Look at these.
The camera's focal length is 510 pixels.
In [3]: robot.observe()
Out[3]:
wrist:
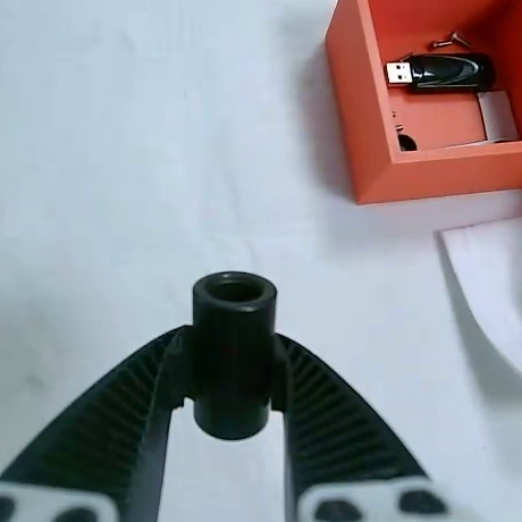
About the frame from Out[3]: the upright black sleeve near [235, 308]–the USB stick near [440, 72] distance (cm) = 21.7
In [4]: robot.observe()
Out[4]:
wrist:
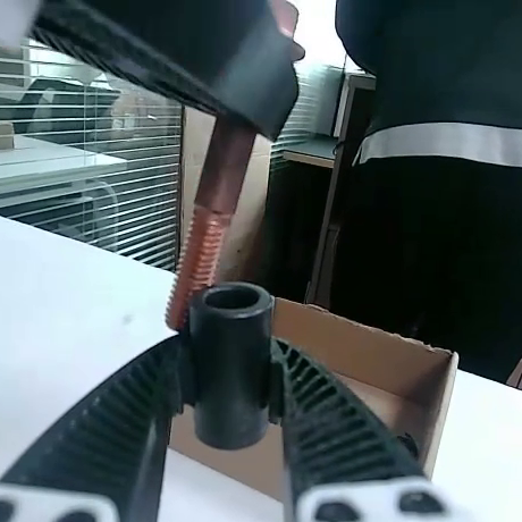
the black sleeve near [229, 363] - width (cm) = 2.1
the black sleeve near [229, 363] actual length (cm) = 4.6
